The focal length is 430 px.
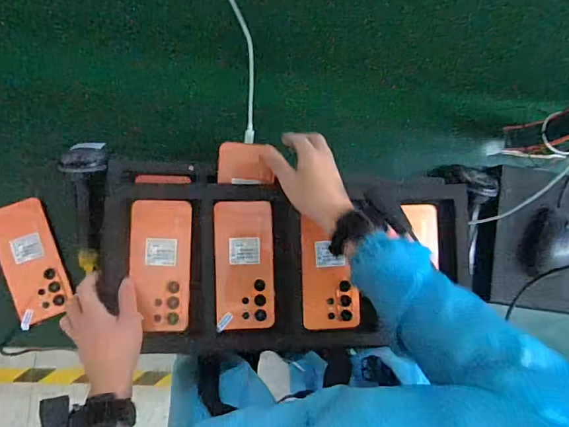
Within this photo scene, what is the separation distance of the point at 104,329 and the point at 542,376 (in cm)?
44.5

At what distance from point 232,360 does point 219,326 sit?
4.7cm

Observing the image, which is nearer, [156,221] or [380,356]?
[380,356]

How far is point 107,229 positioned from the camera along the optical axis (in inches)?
23.14

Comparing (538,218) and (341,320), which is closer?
(341,320)

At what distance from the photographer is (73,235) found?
23.91 inches

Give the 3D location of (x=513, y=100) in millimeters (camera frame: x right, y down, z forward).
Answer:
(349, -173, 661)

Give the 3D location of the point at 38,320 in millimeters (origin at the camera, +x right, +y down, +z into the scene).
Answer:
(-343, 150, 603)

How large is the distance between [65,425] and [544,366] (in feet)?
1.527

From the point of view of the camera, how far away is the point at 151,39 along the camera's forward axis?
1.898 feet

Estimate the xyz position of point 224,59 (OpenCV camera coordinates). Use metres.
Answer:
(-0.079, -0.203, 0.569)

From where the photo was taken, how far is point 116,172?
0.584 meters

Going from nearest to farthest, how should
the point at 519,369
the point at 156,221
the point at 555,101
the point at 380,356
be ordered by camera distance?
1. the point at 519,369
2. the point at 380,356
3. the point at 156,221
4. the point at 555,101

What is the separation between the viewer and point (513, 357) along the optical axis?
0.359m

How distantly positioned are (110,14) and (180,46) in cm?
10.4

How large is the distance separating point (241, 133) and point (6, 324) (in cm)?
42.9

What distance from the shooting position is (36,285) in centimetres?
60.4

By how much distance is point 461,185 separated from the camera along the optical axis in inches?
23.79

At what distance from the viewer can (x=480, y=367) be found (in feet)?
1.197

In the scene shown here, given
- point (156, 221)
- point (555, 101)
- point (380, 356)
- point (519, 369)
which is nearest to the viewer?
point (519, 369)

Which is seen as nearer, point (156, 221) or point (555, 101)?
point (156, 221)

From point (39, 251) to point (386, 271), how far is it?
480 mm

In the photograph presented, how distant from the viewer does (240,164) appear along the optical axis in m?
0.590
